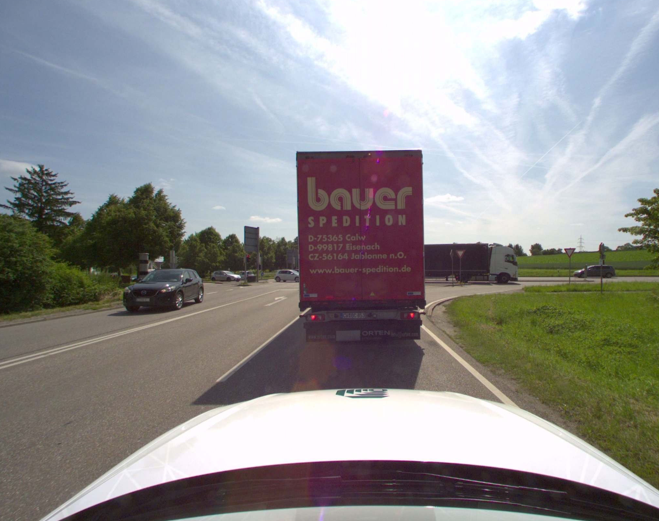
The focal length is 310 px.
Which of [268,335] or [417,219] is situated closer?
[417,219]

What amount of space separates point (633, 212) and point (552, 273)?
1605 inches

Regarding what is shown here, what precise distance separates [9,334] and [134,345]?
14.0ft

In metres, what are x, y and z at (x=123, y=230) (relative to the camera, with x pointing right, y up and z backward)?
(-17.88, 2.53, -29.60)

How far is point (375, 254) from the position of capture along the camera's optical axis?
656cm

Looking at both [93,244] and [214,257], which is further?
[214,257]

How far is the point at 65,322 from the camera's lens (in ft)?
34.4

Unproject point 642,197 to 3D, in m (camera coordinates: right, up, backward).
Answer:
(11.21, 2.24, -10.32)

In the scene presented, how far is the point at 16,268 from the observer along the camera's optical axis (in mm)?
15278

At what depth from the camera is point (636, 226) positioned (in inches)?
454

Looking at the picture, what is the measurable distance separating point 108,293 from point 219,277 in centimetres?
2289

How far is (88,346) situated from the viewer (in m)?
6.94

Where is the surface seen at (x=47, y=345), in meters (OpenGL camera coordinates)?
(-5.87, -1.79, -7.17)

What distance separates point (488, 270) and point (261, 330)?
28.0 meters

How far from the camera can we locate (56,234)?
49.8 m

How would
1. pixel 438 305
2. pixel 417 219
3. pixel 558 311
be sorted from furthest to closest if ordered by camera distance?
pixel 438 305
pixel 558 311
pixel 417 219

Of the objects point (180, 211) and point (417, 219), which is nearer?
point (417, 219)

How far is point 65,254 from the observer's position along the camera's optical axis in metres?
39.9

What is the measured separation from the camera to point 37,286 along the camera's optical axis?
1578 cm

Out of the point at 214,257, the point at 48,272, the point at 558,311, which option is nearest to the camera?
the point at 558,311

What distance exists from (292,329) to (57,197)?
206 feet

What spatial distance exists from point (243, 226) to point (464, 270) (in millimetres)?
24190

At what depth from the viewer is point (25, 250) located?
15.5m
